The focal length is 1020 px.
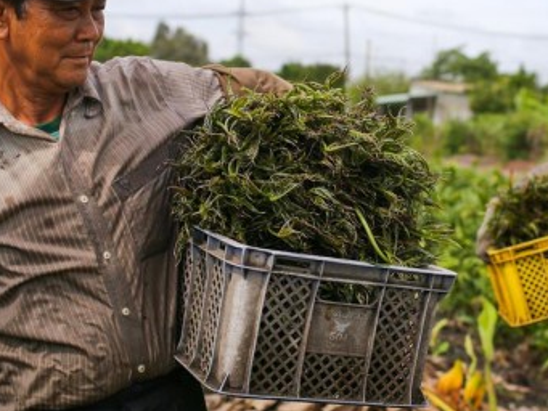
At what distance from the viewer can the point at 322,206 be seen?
95.9 inches

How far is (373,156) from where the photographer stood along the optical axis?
2551 mm

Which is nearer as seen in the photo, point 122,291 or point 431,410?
point 122,291

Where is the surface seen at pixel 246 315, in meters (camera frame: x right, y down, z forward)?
(-0.06, 0.25, 2.34)

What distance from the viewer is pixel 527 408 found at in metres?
6.55

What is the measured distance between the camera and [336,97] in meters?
2.63

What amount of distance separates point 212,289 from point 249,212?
0.21 m

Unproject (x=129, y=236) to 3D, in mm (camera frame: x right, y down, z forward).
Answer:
(-373, 81, 2649)

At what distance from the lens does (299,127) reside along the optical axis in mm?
2516

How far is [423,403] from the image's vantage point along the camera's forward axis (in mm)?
2561

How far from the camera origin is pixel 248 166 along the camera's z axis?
2.50m

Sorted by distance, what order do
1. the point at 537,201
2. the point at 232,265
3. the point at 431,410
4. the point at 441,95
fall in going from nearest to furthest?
1. the point at 232,265
2. the point at 537,201
3. the point at 431,410
4. the point at 441,95

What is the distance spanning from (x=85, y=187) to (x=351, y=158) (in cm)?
68

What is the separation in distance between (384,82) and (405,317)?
43.8 metres

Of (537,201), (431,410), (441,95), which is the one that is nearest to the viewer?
(537,201)

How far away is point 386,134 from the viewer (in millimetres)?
2629

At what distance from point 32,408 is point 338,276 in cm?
91

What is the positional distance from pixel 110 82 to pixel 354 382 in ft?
3.41

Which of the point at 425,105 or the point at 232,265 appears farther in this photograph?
the point at 425,105

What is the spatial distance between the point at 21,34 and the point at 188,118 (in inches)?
19.5

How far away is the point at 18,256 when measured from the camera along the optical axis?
2.61 m

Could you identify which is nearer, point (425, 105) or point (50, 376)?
point (50, 376)

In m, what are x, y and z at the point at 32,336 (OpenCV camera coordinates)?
(-0.61, 0.33, 2.63)
